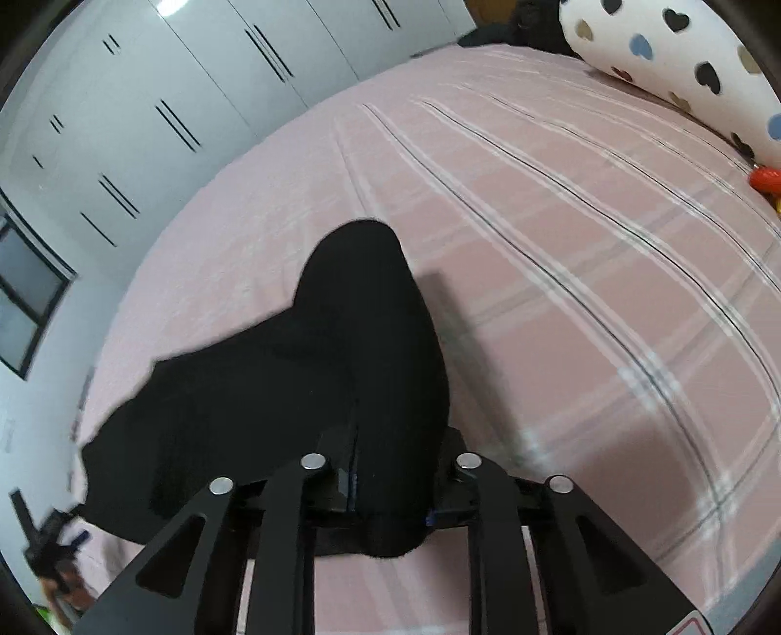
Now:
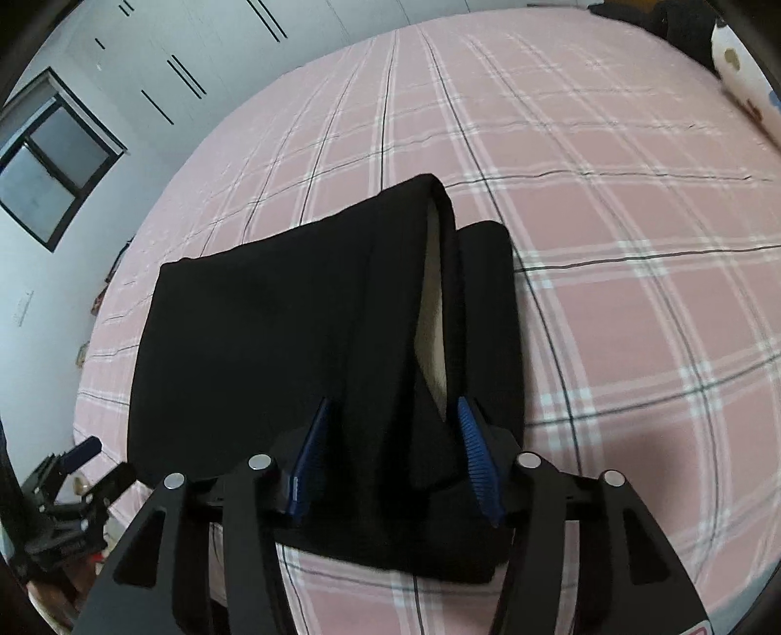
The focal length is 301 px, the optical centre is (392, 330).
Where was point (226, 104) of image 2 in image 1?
[158, 223]
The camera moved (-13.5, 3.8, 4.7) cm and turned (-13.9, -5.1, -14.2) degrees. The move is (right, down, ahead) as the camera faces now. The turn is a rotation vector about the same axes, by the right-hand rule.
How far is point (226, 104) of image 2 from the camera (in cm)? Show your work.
Match in image 1: (158, 223)
Lens distortion: too large to triangulate
Estimated depth ≈ 148.9 cm
